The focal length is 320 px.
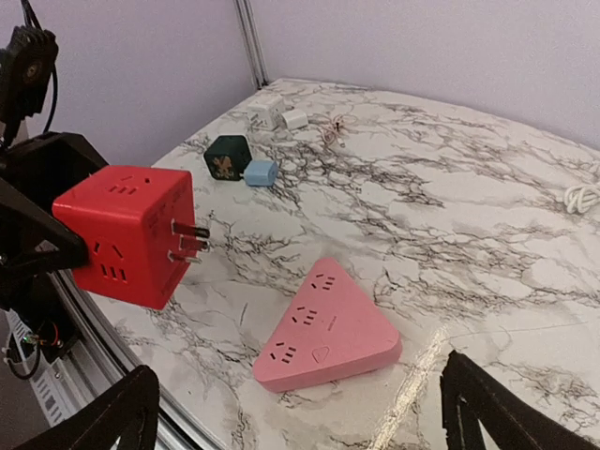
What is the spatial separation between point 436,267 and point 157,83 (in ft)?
2.232

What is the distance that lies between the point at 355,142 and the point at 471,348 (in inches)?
15.43

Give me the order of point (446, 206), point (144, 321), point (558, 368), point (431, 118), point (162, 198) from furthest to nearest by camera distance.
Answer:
point (431, 118) > point (446, 206) > point (144, 321) > point (558, 368) > point (162, 198)

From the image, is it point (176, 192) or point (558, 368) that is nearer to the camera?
point (176, 192)

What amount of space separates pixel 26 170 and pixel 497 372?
417mm

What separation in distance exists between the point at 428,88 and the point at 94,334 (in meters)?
0.762

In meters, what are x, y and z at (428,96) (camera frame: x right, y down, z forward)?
(0.301, -0.279, 0.635)

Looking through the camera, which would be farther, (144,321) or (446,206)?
(446,206)

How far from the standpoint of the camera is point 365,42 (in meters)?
0.644

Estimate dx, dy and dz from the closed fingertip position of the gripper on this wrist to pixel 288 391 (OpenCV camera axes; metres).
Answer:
(-0.005, 0.109, 0.187)

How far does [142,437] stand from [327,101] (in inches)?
27.83

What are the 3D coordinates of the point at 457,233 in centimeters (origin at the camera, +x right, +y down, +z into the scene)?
(20.7, 1.4, 37.1)

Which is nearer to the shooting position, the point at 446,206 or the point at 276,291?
the point at 276,291

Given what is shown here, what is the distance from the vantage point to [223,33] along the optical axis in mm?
754

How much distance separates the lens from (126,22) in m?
0.534

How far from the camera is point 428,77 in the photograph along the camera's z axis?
607mm

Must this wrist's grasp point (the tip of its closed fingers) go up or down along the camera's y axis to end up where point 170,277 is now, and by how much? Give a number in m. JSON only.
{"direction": "up", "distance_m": 0.023}

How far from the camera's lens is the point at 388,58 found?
63.7 cm

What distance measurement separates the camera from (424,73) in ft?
1.997

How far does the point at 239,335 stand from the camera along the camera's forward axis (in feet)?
1.093

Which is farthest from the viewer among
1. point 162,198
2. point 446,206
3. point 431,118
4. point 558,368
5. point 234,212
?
point 431,118

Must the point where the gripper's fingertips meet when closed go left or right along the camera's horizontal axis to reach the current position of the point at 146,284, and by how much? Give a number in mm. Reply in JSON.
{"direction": "left", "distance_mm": 72}

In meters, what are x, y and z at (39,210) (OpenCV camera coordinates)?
(-0.131, -0.006, 0.133)

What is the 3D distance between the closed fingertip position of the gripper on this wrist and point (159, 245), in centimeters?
9.3

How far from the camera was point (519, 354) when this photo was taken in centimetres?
24.9

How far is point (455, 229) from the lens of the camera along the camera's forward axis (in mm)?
377

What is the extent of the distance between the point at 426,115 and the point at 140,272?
600 millimetres
